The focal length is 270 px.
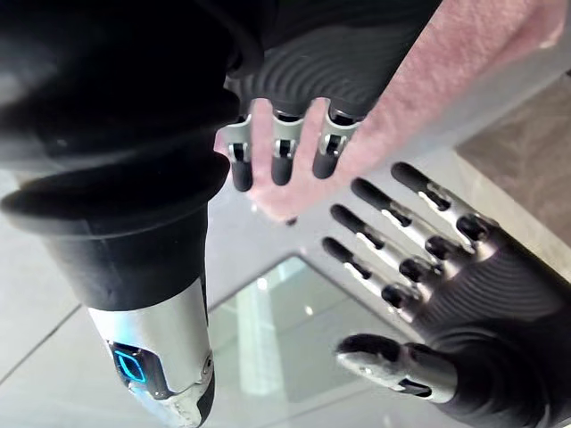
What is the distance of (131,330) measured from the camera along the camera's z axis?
6.9cm

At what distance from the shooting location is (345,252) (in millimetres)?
213

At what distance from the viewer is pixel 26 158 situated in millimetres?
42

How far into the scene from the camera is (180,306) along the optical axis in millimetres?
72

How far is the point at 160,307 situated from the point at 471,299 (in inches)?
7.37

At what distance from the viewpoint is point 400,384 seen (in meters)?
0.130

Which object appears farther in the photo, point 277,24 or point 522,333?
point 522,333

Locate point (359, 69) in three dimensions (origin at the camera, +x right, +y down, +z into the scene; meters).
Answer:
(0.024, -0.048, 0.082)

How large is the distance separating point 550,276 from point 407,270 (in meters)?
0.079

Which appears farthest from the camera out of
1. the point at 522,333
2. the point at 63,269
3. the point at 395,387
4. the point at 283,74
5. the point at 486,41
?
the point at 486,41

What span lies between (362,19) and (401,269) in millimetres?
184

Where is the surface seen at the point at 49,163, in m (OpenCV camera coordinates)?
(-0.037, -0.010, 0.043)

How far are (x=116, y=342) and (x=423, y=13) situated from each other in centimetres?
11.5

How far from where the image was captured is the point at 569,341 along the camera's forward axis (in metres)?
0.140

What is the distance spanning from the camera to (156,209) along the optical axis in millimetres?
54

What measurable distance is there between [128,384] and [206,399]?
0.084 feet

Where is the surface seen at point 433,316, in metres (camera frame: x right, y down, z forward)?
(0.107, 0.064, 0.187)

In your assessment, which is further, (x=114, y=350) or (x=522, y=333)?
(x=522, y=333)

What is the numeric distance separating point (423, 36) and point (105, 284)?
294mm

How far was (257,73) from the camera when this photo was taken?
0.259 ft

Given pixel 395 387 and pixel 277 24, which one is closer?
pixel 277 24

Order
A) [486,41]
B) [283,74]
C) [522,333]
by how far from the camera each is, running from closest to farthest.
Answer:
1. [283,74]
2. [522,333]
3. [486,41]

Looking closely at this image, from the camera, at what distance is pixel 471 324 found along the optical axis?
170mm
